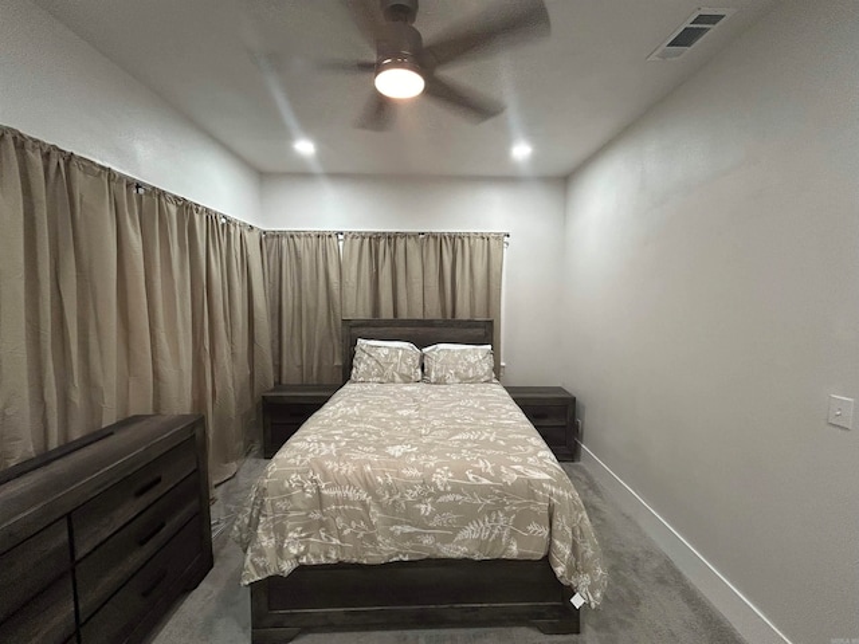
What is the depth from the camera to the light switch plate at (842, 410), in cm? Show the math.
Edges: (840, 395), (840, 428)
Physical size across the view ≈ 11.2 cm
Size in pixels = 428 - 395 = 33 px
Focal length ≈ 360 px
Distance = focal length × physical size / size in pixels = 360 × 11.2 / 33 = 122.2 cm
